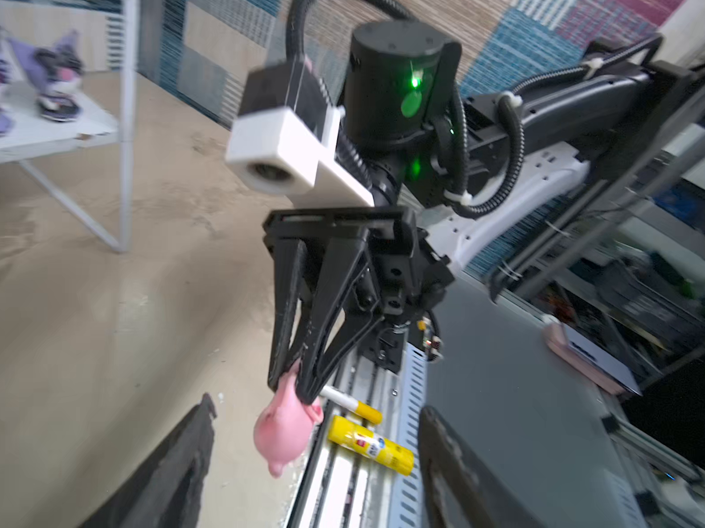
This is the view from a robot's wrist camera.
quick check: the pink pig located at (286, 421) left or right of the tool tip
Left.
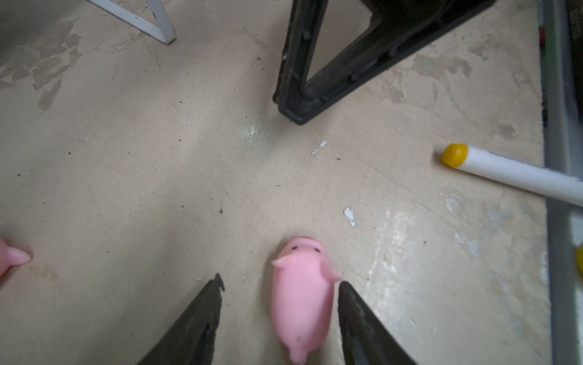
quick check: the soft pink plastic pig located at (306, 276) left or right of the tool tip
Right.
